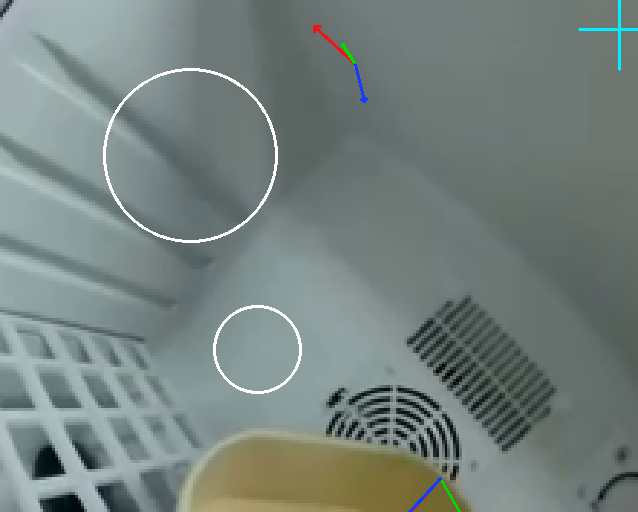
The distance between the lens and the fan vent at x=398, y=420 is 9 in.
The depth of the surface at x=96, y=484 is 4 in.
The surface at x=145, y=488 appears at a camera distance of 5 in.
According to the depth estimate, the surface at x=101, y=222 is 7 in from the camera.
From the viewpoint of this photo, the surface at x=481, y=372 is 9 in away.
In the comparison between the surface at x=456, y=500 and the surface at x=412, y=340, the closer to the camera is the surface at x=456, y=500.
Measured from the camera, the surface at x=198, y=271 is 10 in away.
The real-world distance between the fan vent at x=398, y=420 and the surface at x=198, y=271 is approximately 7 in.
